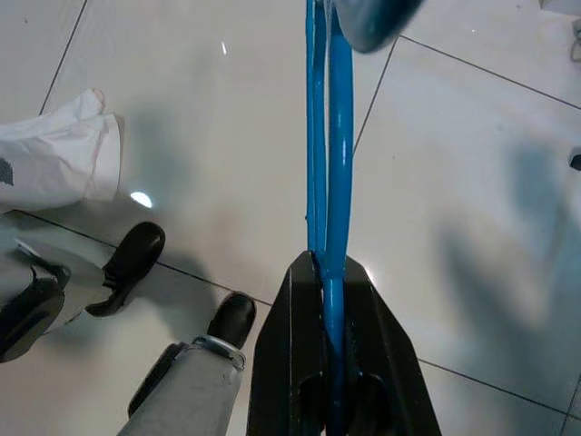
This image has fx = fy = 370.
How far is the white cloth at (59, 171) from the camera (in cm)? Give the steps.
Physical span ~ 17.2 cm
Edge pixels: (51, 112), (64, 204)
Span in pixels = sqrt((64 - 51)**2 + (204 - 112)**2) = 93 px
Depth = focal length * physical span / span in pixels = 370 * 17.2 / 93 = 68.4 cm
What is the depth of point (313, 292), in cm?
8.1
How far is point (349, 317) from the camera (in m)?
0.07
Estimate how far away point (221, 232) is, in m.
0.68
